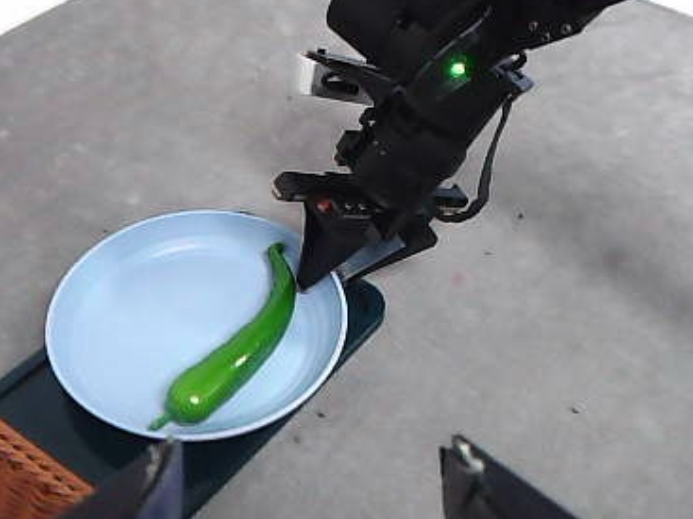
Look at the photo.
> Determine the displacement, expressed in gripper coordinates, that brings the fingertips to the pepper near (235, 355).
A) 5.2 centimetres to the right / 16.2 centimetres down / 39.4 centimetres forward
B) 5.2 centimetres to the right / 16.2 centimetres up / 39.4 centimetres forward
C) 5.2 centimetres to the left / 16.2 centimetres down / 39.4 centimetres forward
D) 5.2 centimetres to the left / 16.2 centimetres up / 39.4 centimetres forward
C)
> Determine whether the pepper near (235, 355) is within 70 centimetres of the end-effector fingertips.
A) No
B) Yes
B)
